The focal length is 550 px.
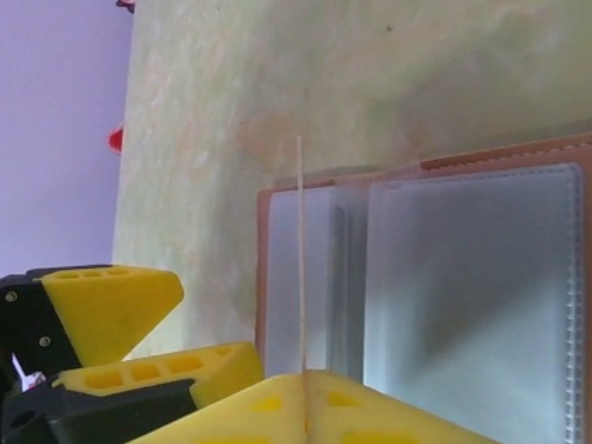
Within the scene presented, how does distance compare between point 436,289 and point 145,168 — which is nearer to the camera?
point 436,289

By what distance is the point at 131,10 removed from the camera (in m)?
0.657

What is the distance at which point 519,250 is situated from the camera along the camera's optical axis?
110 mm

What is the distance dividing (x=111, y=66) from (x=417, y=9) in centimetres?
57.8

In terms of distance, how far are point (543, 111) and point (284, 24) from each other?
0.480 ft

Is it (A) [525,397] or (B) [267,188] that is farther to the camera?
(B) [267,188]

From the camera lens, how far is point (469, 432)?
0.071 metres

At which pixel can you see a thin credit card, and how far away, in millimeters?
(302, 255), 173 millimeters

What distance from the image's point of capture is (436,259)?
0.427ft

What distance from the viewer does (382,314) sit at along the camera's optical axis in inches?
5.75

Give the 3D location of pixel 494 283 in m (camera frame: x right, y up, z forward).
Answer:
(0.041, -0.013, 0.115)

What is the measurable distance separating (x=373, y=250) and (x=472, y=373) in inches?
1.72

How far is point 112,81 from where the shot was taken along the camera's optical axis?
655mm

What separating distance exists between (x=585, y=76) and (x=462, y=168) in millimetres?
33

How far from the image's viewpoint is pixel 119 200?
57.2 cm

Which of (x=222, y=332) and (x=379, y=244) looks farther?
(x=222, y=332)

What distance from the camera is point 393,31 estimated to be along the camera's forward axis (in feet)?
0.530

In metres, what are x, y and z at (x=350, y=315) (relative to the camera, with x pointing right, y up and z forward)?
(0.015, -0.027, 0.159)
